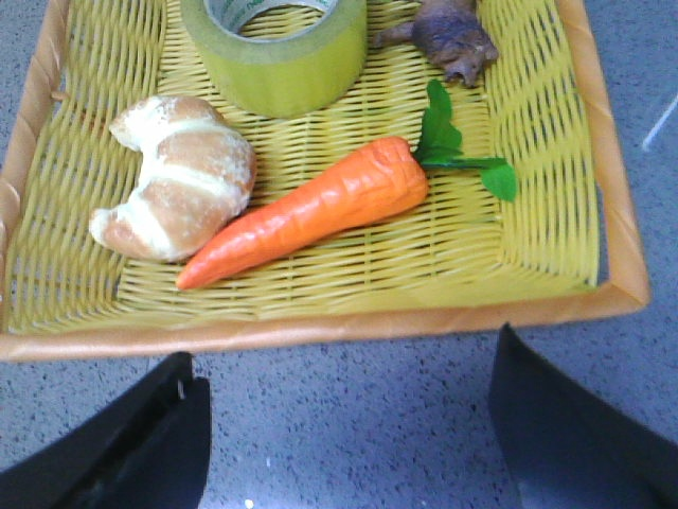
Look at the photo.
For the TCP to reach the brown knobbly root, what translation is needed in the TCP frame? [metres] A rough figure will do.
0.06 m right; 0.08 m up; 0.24 m forward.
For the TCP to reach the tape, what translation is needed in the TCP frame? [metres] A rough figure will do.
0.03 m left; 0.05 m up; 0.21 m forward.
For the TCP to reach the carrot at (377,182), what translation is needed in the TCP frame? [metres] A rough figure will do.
0.02 m right; 0.01 m up; 0.16 m forward.
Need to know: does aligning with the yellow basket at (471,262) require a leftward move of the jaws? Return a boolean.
False
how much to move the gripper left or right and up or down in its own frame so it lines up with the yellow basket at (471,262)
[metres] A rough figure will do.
0.07 m right; 0.04 m down.
